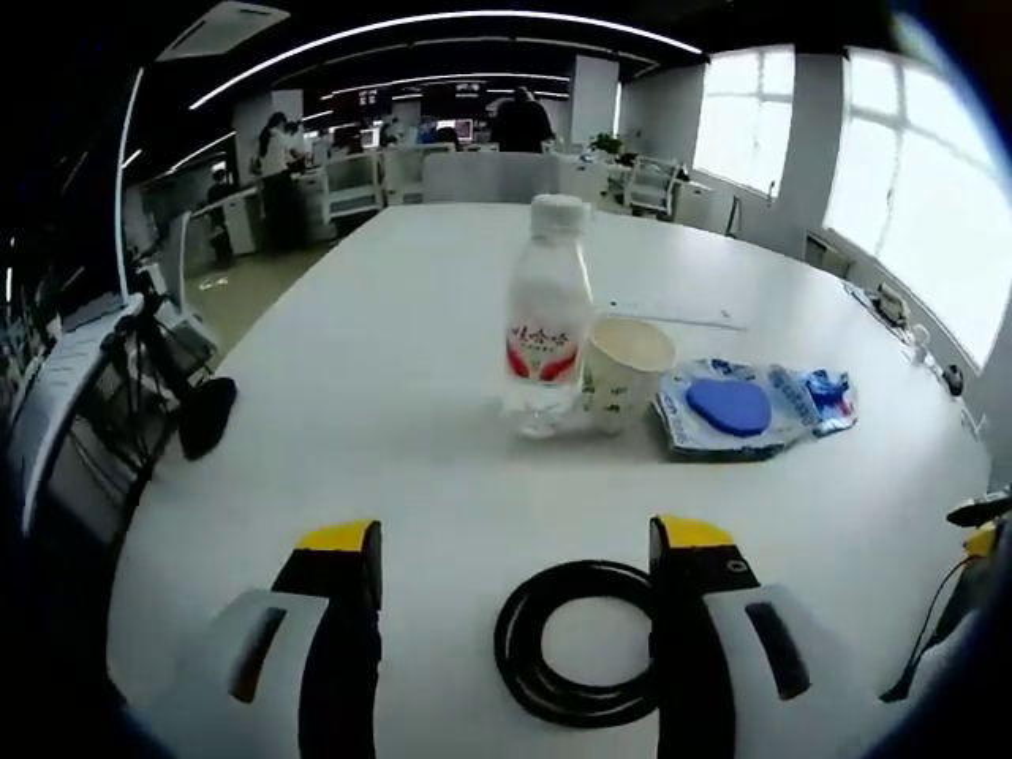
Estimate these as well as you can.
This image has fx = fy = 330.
the bottle at 549,307 grasp width = 4.8 cm
farther from lens, the bottle at 549,307 or the paper cup at 630,351 = the paper cup
